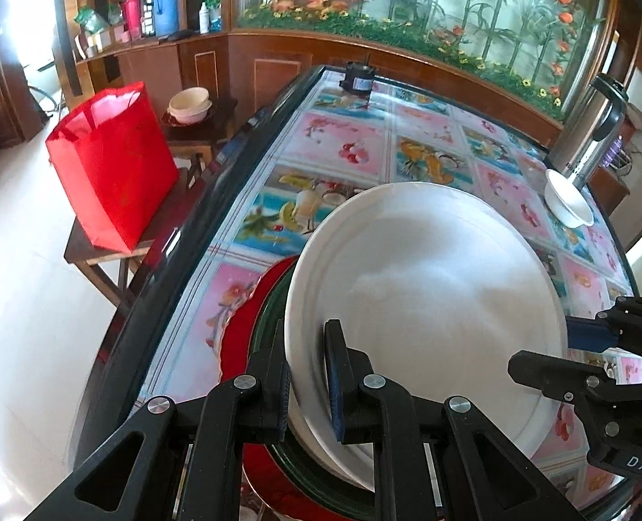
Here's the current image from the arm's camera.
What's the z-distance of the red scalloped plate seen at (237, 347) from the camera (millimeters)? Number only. 144
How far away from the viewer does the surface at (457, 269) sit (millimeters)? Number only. 155
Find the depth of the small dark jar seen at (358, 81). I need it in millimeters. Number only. 448
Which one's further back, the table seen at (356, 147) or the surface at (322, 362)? table seen at (356, 147)
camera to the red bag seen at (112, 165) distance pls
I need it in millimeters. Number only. 366
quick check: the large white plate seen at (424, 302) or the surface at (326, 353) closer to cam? surface at (326, 353)
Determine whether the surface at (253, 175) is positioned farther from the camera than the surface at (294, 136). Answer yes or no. No.
